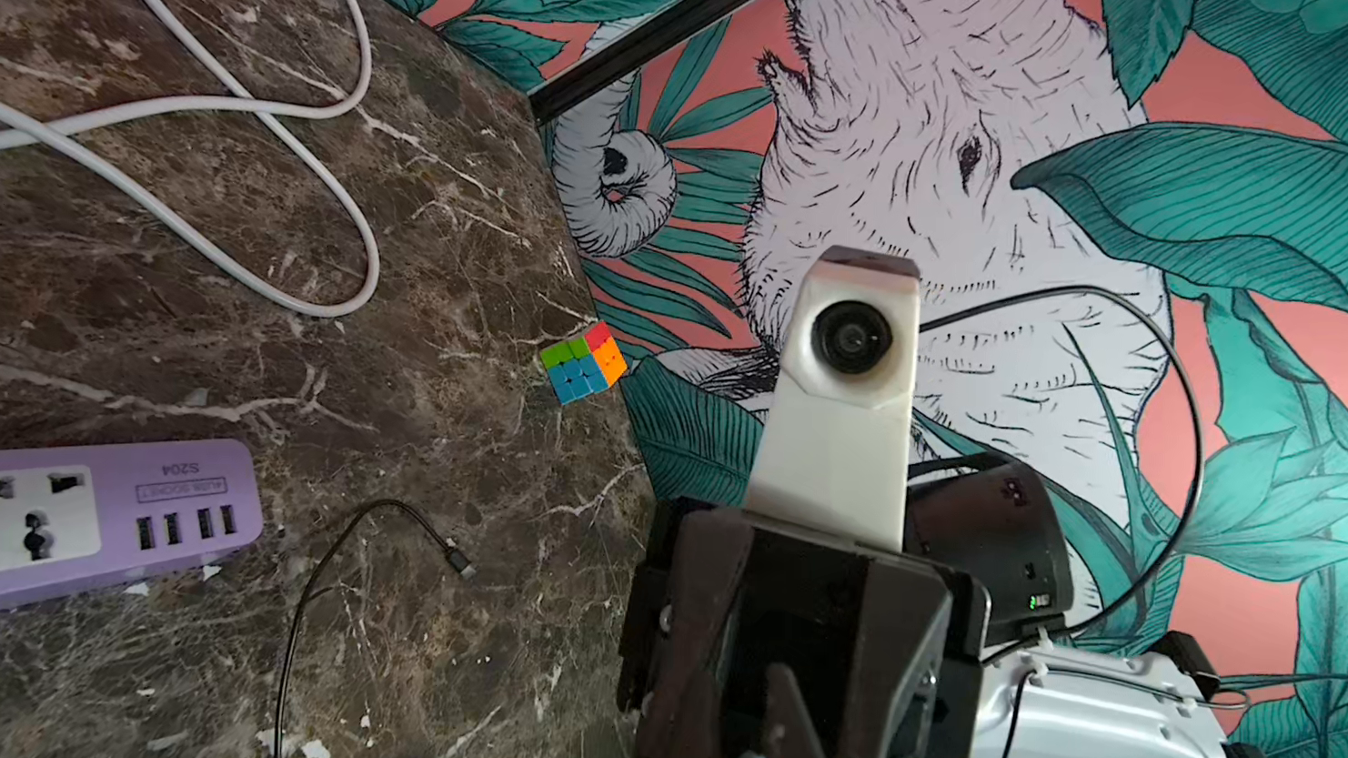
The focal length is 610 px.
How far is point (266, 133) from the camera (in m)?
0.41
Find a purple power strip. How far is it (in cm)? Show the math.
Position in the image: (24, 526)
Edge pixels: (65, 448), (73, 591)
Size in pixels = sqrt((73 - 65)**2 + (591 - 448)**2) = 143 px
Real size ~ 5.2 cm
Distance from the camera = focal length * real size / size in pixels = 610 * 5.2 / 143 = 22.2 cm
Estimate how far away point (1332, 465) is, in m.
0.59
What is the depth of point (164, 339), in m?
0.31
